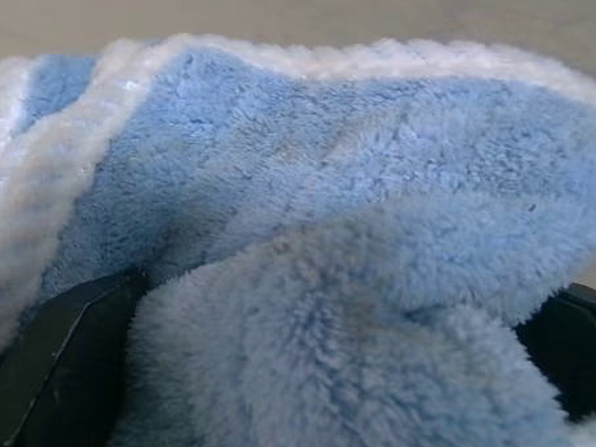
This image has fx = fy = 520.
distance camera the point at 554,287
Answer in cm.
7.3 centimetres
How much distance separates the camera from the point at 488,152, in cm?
8.3 centimetres
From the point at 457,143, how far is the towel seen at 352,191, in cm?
1.8 centimetres
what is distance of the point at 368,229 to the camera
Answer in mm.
70 millimetres
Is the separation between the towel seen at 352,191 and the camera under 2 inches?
no
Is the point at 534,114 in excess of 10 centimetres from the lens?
no
